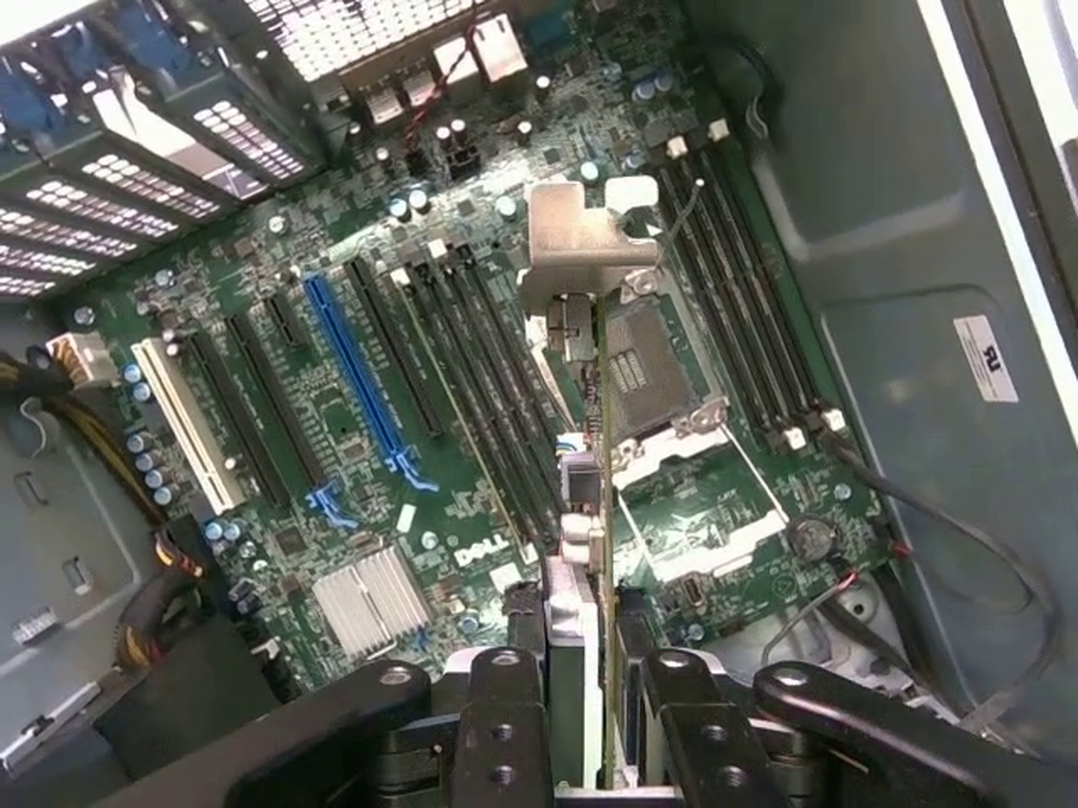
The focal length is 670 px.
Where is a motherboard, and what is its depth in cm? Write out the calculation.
Position in the image: (342, 394)
Edges: (208, 545), (783, 257)
Size in pixels = √((783 - 208)² + (545 - 257)²) = 643 px
Real size ≈ 30.8 cm
Depth = focal length · real size / size in pixels = 670 · 30.8 / 643 = 32.1 cm
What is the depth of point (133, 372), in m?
0.30
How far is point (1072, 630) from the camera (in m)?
0.23
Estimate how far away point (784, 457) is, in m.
0.32
